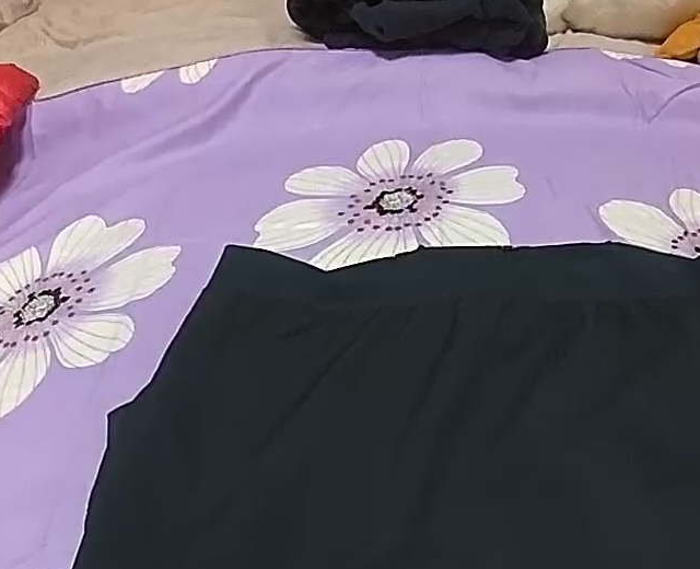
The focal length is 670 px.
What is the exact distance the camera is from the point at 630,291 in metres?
0.462

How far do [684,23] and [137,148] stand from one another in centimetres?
70.5

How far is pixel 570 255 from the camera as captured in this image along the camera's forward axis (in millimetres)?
499

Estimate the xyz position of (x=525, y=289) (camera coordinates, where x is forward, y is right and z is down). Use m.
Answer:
(0.471, 0.124, 0.001)

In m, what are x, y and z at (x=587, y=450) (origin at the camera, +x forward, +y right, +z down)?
(0.363, 0.137, 0.092)

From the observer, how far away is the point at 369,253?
570mm

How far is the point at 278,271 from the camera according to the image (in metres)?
0.503

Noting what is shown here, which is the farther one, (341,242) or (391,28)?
(391,28)

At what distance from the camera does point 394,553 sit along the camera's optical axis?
324 millimetres

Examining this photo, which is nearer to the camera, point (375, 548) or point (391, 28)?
point (375, 548)

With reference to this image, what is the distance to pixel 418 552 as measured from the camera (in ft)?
1.055

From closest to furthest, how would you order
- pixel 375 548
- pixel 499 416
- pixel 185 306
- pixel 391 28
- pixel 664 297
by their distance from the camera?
pixel 375 548
pixel 499 416
pixel 664 297
pixel 185 306
pixel 391 28

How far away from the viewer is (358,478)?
36.5 cm

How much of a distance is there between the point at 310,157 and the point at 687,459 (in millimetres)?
495

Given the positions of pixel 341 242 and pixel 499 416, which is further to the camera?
pixel 341 242

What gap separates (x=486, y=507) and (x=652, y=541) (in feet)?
0.304

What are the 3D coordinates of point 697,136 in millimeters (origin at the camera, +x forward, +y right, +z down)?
(711, 399, -193)

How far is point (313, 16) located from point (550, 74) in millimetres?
306

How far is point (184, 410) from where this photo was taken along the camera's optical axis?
0.395 metres

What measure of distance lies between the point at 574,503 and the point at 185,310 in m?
0.337

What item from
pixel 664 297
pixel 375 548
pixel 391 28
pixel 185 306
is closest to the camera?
pixel 375 548

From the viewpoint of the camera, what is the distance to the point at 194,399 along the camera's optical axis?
15.86 inches

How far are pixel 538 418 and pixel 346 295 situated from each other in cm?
17.1
